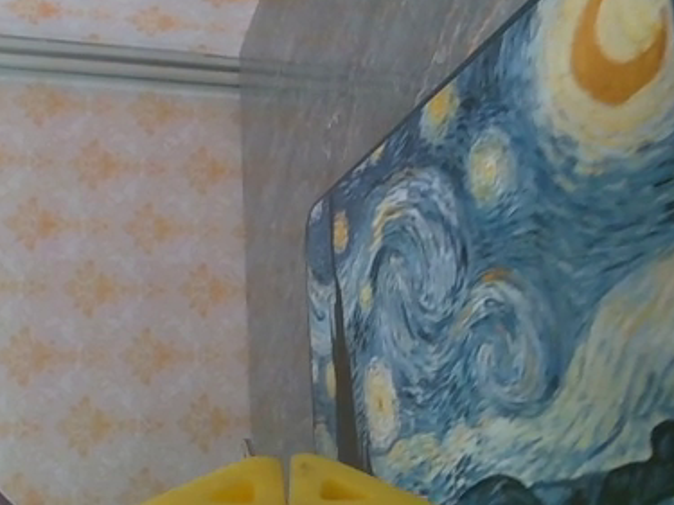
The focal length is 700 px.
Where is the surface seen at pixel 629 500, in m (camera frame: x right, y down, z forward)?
(0.040, 0.034, 0.101)

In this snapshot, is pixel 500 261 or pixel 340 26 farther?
pixel 340 26

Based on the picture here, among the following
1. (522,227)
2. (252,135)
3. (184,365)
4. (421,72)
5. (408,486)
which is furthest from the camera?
(184,365)

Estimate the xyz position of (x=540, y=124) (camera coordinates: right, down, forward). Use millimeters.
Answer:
(34, -22, 120)

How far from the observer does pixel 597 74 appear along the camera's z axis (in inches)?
4.17

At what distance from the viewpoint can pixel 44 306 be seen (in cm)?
72.2

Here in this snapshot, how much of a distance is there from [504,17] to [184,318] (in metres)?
0.571

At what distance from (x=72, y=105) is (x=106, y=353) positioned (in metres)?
0.286

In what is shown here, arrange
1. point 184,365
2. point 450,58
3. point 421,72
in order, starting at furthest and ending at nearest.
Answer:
point 184,365
point 421,72
point 450,58

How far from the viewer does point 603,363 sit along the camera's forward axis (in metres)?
0.105

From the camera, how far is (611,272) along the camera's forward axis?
0.340 ft

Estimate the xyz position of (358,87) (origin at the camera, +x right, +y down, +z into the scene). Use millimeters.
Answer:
(12, -98, 415)

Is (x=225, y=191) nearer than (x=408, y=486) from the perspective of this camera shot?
No

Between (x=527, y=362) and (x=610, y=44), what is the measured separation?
53 millimetres

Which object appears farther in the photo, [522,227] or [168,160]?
[168,160]

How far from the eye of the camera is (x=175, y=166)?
0.802 m

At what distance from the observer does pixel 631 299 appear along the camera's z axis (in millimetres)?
100

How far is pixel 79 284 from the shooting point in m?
0.739

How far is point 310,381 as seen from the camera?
0.499 metres

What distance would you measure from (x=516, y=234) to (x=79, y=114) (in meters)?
0.748

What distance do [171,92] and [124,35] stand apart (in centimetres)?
8.8

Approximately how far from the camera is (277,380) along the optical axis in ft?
1.917
